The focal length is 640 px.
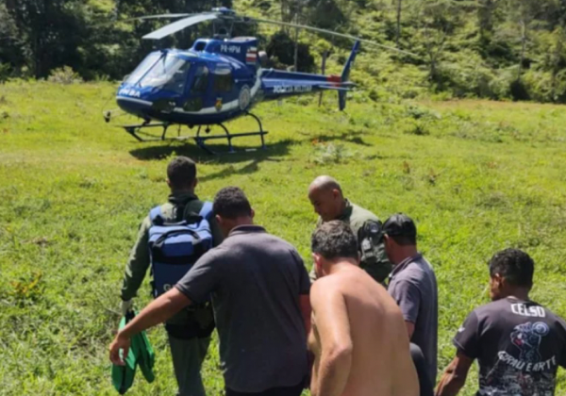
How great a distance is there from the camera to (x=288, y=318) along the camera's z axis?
10.1 ft

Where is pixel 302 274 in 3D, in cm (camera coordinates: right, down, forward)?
(9, 37, 312)

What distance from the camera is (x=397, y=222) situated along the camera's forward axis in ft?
11.2

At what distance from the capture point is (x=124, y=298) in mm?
3963

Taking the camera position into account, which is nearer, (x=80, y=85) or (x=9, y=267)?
(x=9, y=267)

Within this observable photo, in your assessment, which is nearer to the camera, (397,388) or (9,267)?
(397,388)

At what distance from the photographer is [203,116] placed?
46.4 feet

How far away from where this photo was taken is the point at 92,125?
15.7 metres

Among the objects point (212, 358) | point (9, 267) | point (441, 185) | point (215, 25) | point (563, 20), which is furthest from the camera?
point (563, 20)

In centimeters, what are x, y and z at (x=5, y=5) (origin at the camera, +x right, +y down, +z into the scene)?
(-1341, -931, 3106)

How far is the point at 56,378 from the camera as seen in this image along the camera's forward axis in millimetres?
4621

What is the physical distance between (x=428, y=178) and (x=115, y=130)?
7.67m

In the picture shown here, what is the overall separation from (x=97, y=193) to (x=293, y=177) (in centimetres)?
384

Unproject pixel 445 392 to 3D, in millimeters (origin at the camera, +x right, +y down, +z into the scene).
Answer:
(817, 978, 3232)

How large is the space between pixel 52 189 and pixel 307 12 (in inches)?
1311

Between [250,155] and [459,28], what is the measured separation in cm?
3386

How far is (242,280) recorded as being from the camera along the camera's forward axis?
2986 millimetres

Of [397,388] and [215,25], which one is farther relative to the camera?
[215,25]

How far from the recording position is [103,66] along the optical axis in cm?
3198

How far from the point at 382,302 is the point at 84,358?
11.0 feet

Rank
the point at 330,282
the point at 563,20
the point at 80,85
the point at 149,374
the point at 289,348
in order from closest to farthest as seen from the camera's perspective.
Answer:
the point at 330,282
the point at 289,348
the point at 149,374
the point at 80,85
the point at 563,20

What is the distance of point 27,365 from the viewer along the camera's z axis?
4.78m

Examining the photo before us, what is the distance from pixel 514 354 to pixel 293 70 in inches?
1287
